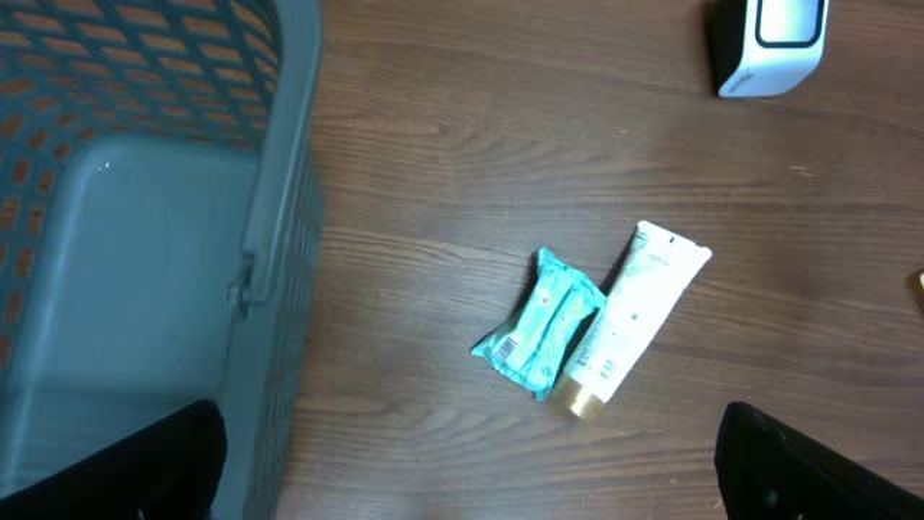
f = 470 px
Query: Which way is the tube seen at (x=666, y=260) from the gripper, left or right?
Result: right
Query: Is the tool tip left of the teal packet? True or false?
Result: true
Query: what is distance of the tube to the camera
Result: 46.1 centimetres
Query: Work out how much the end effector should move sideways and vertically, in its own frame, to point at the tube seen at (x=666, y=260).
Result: right: 19.8 centimetres, then down: 13.0 centimetres
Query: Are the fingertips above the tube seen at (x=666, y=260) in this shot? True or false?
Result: false
